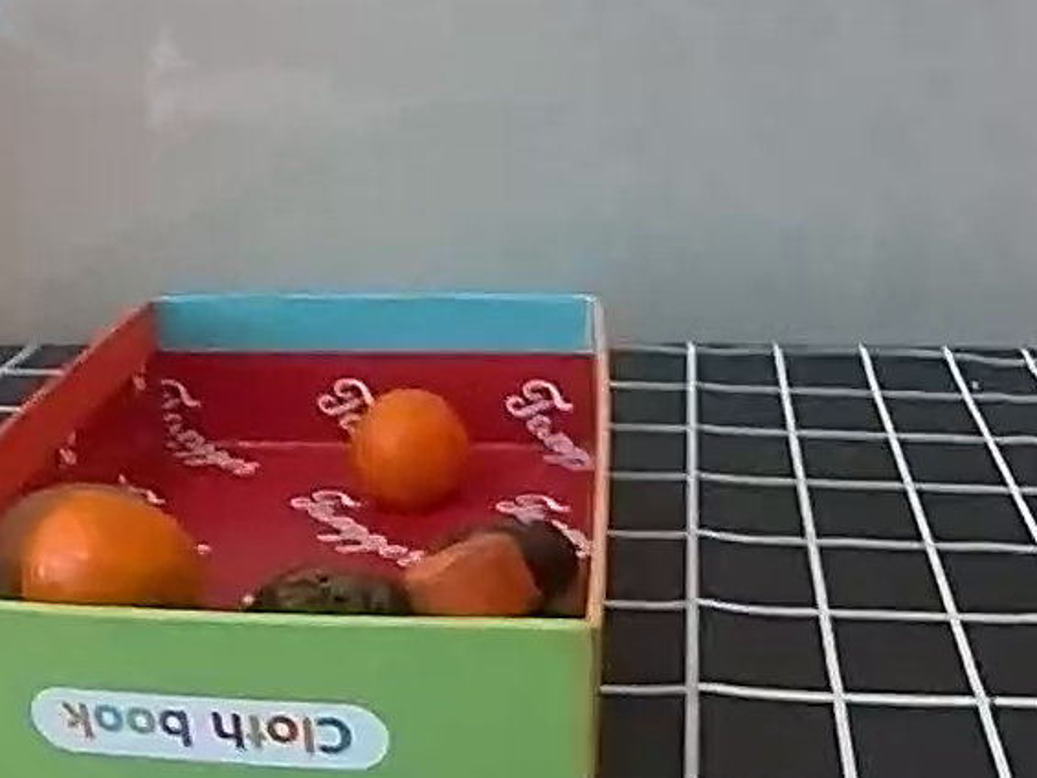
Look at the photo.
The large orange seen at 109,551 lies, in relation to the small orange seen at 412,444, on the left side of it in the image.
Relative to the small orange seen at 412,444, the Cloth book box seen at 237,734 is on the left in the image.
compared to the smaller orange-and-dark fruit seen at 498,573, the large orange seen at 109,551 is more to the left in this shot.
Judged by distance to the camera, the large orange seen at 109,551 versus the small orange seen at 412,444 is closer.
the on-screen vertical direction for getting the large orange seen at 109,551 to the Cloth book box seen at 237,734 is down
In image terms, the vertical direction the smaller orange-and-dark fruit seen at 498,573 must move to reach the small orange seen at 412,444 is up.
the Cloth book box seen at 237,734 is the destination; in depth from the camera, the small orange seen at 412,444 goes closer
